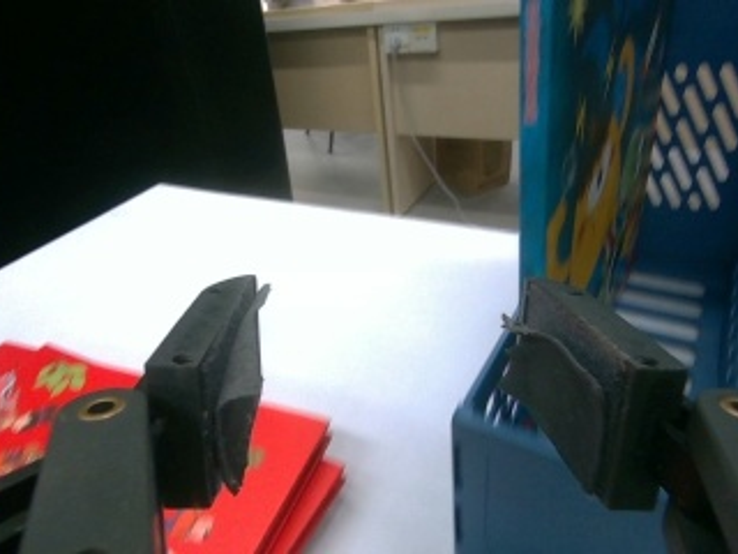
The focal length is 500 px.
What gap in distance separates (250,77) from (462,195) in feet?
3.138

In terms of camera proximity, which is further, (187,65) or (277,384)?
(187,65)

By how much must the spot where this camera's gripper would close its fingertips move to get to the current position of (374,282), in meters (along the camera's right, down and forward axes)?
(0.001, -0.002, 0.280)

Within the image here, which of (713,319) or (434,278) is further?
(434,278)

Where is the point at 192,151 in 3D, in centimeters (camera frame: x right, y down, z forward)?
(-55.6, -39.6, 154.6)

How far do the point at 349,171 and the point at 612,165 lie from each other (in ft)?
7.046

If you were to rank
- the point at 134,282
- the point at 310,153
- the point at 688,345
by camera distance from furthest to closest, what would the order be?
the point at 310,153 > the point at 134,282 > the point at 688,345

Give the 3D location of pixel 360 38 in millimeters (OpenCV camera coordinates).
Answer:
(-27, -754, 1578)

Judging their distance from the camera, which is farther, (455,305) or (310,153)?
(310,153)

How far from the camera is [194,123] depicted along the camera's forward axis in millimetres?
1507

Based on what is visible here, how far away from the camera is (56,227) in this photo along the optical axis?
122.8 cm

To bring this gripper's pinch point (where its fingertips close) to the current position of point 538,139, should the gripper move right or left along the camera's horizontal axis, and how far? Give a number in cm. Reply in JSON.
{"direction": "right", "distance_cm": 4.3}

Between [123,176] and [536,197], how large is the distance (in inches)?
57.53

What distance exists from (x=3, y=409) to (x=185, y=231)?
0.267 metres

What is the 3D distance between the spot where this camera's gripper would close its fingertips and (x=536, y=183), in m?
0.066

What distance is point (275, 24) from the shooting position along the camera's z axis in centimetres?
164.4

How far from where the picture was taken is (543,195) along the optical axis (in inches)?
5.82

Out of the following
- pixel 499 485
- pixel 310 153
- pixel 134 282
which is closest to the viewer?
pixel 499 485

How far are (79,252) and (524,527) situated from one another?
47.9 cm

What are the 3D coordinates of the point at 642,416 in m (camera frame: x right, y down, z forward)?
(0.038, 0.019, 0.071)

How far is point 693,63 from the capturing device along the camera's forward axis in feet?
0.954

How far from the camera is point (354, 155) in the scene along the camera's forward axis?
98.16 inches

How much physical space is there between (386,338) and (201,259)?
208 mm

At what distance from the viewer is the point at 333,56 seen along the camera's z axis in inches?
64.88

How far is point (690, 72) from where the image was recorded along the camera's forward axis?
0.293 metres

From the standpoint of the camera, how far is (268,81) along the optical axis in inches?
58.44

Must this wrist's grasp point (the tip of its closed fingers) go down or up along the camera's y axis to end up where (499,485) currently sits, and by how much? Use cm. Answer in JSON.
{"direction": "down", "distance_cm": 6.3}
